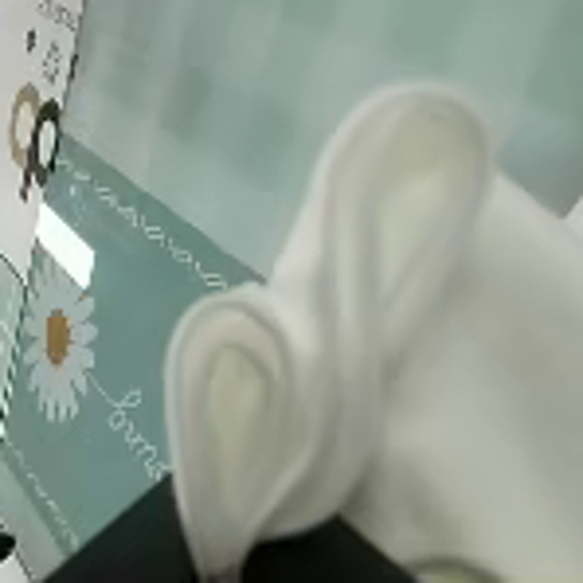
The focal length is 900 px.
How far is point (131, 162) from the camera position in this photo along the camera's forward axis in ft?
1.822

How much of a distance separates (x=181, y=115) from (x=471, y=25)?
8.18 inches

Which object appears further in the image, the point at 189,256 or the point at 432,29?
the point at 189,256

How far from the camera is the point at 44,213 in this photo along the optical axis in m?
0.659

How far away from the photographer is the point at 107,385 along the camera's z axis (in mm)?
573

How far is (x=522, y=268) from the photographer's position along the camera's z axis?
29.7cm

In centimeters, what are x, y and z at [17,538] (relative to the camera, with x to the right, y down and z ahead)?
(-21.1, 19.1, 67.6)

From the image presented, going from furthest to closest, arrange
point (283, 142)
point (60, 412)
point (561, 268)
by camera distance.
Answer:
point (60, 412)
point (283, 142)
point (561, 268)

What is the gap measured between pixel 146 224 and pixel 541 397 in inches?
12.09

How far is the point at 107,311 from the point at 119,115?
0.126 metres

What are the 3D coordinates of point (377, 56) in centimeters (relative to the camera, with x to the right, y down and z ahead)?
(3.6, -9.9, 38.6)

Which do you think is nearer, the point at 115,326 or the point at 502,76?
the point at 502,76

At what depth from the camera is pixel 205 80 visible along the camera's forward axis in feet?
1.609

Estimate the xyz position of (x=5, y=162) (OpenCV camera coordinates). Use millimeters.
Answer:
(-235, -106, 722)

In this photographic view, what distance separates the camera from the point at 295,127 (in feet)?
1.400

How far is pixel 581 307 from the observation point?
288mm

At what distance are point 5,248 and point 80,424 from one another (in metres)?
0.193

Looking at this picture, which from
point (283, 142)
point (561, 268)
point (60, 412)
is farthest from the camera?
point (60, 412)

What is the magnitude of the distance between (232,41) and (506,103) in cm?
18.7

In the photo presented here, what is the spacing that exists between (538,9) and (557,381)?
132mm

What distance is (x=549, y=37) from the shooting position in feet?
1.048

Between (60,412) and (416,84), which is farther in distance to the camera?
(60,412)

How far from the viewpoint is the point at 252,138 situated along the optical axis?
454 millimetres
